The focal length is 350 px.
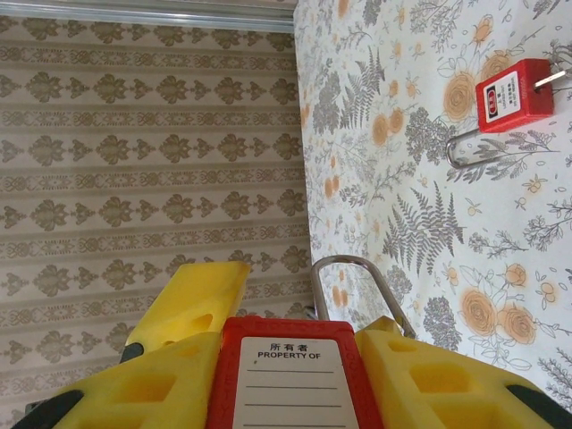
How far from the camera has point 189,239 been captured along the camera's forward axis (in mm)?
818

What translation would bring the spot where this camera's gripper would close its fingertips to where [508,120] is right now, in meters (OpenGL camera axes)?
(0.153, 0.101, -0.149)

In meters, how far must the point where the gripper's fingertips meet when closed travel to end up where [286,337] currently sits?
0.008

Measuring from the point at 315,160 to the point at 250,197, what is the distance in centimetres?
21.3

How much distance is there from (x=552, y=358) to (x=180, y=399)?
283 mm

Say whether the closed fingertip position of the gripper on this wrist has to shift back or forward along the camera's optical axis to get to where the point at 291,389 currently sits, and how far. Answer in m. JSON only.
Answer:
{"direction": "back", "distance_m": 0.018}

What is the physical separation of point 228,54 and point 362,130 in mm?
512

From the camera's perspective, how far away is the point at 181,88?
829 millimetres

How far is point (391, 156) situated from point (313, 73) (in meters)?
0.354

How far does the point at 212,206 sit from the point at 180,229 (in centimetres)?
8.9

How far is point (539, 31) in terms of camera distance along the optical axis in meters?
0.237

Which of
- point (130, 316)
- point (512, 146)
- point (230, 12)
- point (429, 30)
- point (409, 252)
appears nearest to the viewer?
point (512, 146)

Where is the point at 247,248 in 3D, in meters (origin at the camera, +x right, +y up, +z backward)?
(-0.101, -0.082, -0.848)

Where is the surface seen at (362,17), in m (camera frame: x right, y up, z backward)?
(0.103, 0.275, -0.484)

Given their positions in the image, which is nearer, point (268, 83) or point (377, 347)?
point (377, 347)

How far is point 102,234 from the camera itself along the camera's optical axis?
2.545 feet

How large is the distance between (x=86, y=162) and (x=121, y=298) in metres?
0.314

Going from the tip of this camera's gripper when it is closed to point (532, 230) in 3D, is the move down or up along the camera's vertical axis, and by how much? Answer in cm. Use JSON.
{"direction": "up", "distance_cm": 2.4}

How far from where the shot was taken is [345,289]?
610 mm

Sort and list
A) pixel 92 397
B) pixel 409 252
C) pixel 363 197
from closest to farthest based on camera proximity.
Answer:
1. pixel 92 397
2. pixel 409 252
3. pixel 363 197

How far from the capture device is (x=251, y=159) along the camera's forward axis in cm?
86.0

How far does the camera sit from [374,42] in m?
0.457

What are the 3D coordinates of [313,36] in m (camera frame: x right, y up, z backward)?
(0.049, 0.354, -0.690)

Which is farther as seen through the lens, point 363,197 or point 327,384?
point 363,197

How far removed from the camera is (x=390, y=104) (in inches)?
16.92

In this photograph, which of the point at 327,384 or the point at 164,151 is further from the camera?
the point at 164,151

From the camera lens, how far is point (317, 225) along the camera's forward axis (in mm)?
740
